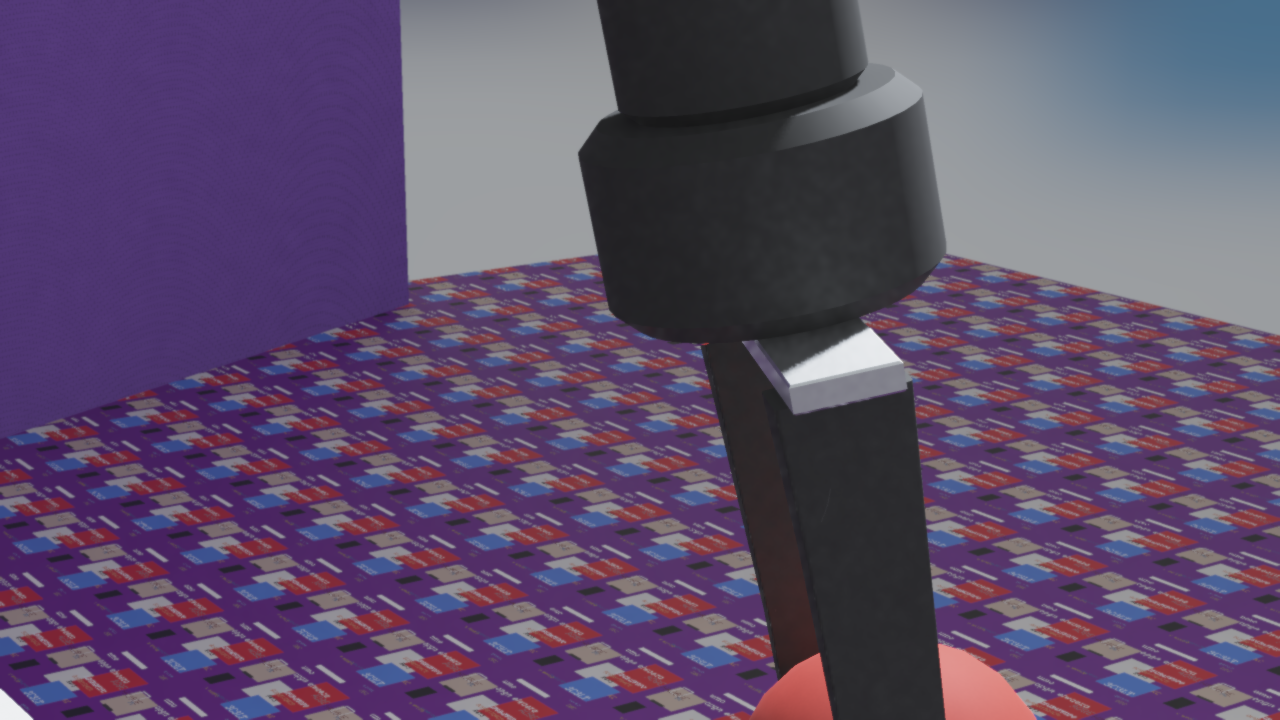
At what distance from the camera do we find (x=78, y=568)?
3.896 metres

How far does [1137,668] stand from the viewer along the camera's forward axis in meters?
3.438

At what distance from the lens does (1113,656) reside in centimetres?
348.5

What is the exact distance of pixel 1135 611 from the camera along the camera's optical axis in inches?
144.58

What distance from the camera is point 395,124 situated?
5.700 metres

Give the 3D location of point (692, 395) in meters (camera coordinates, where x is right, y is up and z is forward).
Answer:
(0.114, -0.077, 4.968)

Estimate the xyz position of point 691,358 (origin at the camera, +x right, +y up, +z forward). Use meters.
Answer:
(0.119, 0.003, 5.284)

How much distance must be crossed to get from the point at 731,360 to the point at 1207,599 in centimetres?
334.3

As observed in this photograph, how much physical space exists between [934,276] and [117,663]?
3.171 metres

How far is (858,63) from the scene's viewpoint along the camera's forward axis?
45.6cm

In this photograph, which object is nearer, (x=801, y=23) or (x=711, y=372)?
(x=801, y=23)

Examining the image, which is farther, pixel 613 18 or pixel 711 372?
pixel 711 372

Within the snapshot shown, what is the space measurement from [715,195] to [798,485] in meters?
0.058

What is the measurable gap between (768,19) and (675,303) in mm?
58

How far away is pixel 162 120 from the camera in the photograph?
4.967 m

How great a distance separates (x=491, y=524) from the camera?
4.115 meters

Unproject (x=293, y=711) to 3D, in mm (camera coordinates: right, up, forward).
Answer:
(-498, -505, 3294)

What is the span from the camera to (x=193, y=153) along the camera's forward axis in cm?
506.6

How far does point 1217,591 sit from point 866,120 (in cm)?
346.5

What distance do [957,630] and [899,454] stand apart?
3219 millimetres
